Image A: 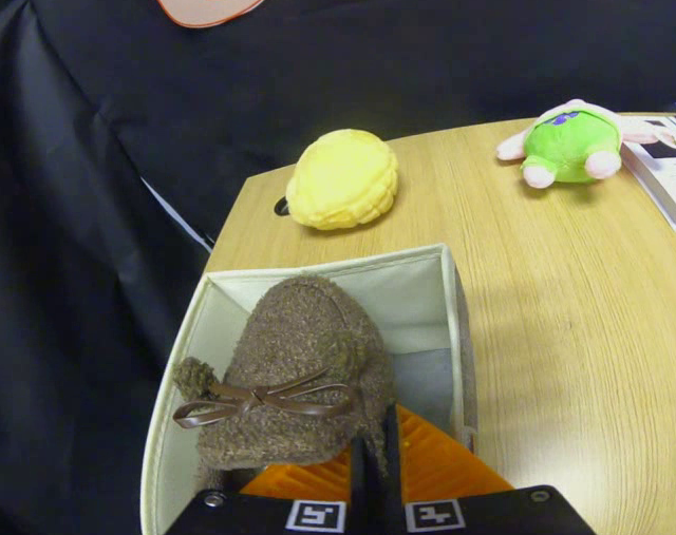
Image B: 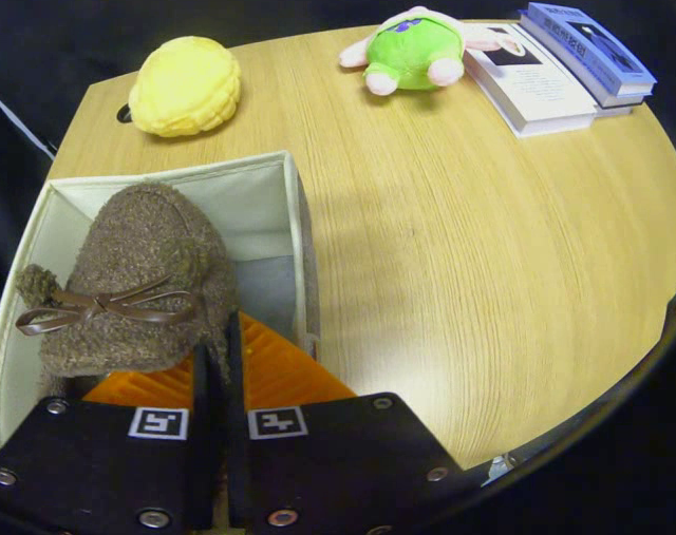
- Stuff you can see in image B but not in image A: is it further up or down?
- down
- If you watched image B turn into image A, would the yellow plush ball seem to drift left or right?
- right
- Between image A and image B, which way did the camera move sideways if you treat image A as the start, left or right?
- right
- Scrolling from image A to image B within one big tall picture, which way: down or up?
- down
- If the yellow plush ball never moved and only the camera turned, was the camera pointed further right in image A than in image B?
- no
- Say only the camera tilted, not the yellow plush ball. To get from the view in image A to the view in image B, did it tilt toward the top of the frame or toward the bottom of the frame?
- toward the bottom of the frame
